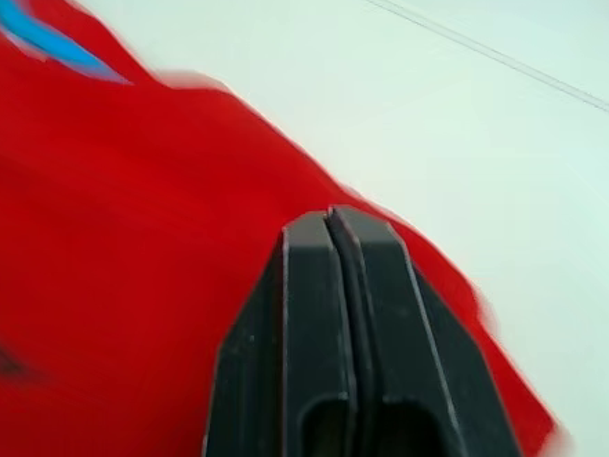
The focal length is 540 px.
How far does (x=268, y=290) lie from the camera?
0.233ft

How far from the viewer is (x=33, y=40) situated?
0.606 feet

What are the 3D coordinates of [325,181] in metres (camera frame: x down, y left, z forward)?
(-0.014, -0.006, 0.158)

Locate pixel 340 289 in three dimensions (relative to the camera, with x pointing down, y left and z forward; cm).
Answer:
(0.7, -0.4, 6.7)

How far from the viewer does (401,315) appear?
0.06 meters

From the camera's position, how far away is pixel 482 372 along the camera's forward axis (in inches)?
2.44

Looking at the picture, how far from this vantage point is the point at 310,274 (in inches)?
2.70

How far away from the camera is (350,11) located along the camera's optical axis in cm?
29.5

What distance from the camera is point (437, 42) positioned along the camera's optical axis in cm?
29.0

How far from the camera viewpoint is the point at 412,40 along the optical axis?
0.941 feet

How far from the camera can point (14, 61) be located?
0.572 feet

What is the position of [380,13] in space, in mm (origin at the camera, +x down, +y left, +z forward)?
(-120, -42, 300)
